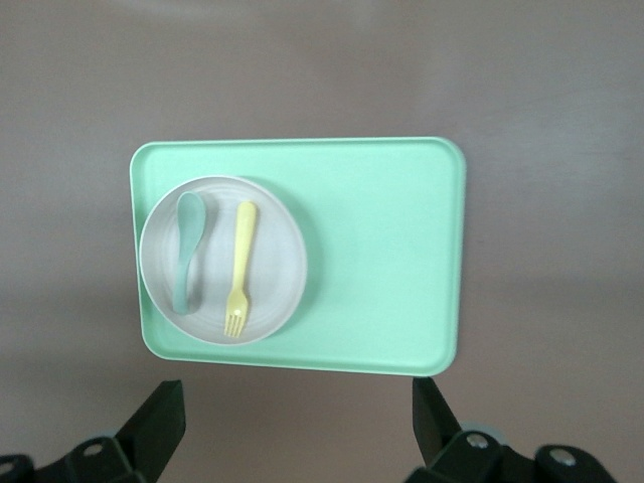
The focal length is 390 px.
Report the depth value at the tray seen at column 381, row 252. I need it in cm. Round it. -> 44 centimetres
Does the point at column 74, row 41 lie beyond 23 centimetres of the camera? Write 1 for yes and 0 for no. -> 1
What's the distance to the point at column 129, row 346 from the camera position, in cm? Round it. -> 50 centimetres
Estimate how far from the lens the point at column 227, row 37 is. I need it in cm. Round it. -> 43 centimetres
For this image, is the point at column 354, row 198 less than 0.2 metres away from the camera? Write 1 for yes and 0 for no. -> 0
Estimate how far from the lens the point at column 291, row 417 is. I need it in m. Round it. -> 0.48 metres
